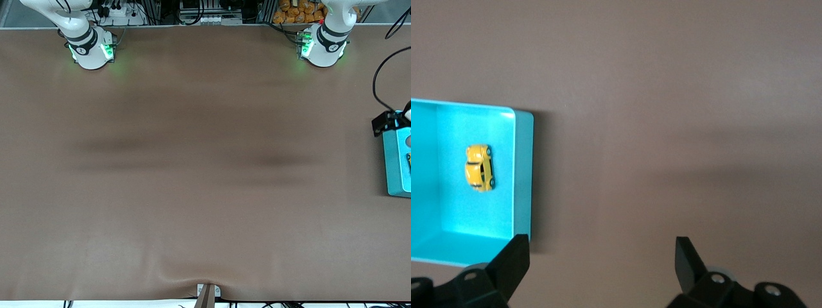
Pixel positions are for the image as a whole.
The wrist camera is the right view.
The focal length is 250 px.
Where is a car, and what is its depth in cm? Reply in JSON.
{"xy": [479, 168], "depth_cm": 52.2}
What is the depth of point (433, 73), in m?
0.530
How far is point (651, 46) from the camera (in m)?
0.486
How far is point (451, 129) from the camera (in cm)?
55.1
